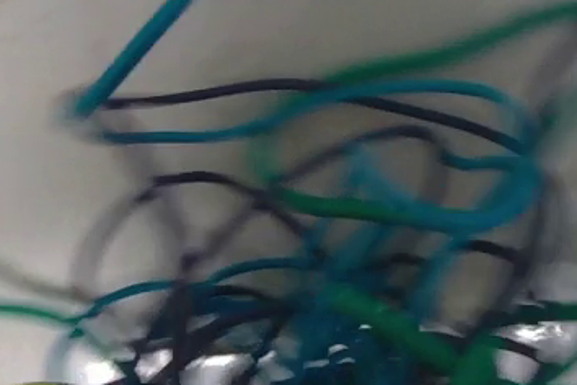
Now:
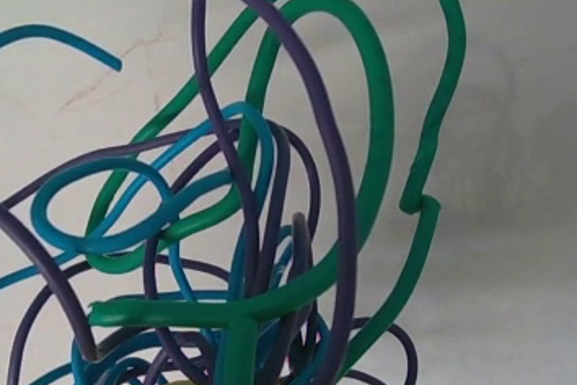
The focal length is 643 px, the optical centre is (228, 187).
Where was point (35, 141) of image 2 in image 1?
out of view
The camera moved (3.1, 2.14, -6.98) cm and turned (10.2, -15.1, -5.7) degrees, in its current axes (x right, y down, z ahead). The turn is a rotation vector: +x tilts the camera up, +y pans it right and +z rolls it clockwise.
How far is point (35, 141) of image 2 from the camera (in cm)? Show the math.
Match in image 1: out of view, so can't triangulate
Depth ≈ 21.9 cm
